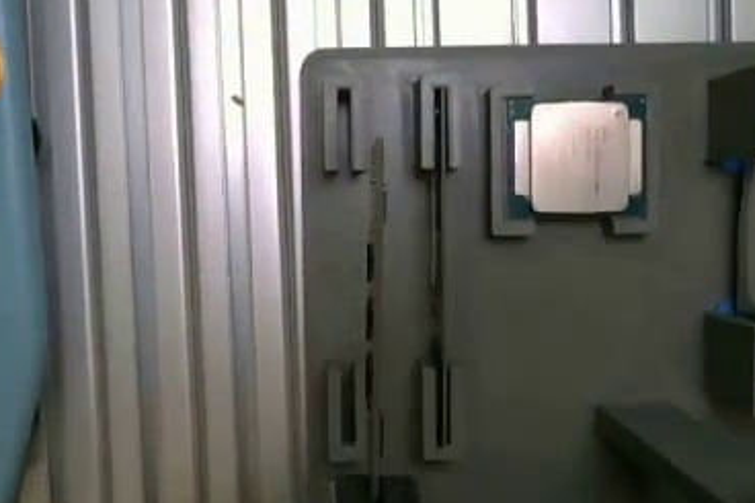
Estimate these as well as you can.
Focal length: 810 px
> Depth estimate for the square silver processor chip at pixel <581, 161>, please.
Close to 30.9 cm.
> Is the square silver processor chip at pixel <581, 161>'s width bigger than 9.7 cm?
No.
